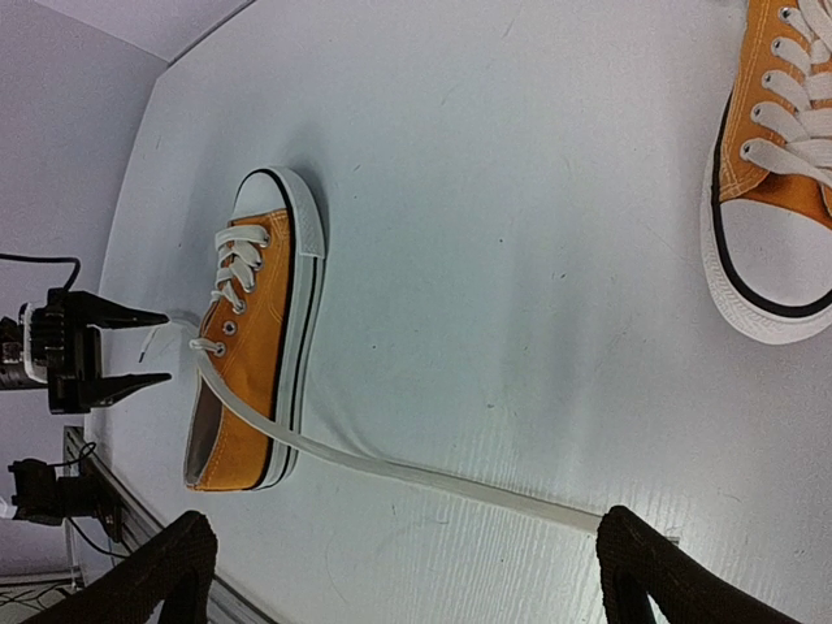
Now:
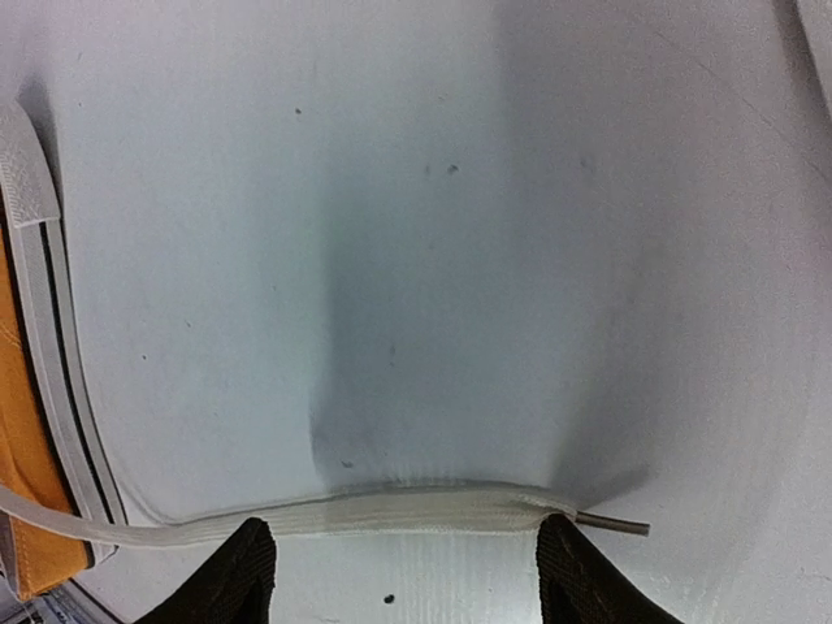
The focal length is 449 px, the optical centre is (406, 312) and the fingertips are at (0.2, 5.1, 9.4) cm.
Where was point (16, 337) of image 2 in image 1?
[280, 317]
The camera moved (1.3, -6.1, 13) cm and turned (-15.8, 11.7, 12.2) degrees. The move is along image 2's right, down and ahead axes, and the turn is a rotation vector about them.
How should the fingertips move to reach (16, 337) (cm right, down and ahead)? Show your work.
Same point in image 1: (280, 317)
Lens distortion: too large to triangulate
Estimated depth: about 13.8 cm
Right of the camera: about -16.3 cm
Down from the camera: about 1.0 cm
From the fingertips = (right, down, depth) - fingertips = (-16.3, 1.0, 13.8) - (0.2, 5.1, 9.4) = (-16.5, -4.1, 4.4) cm
If I closed now, would that point be between the fingertips? no
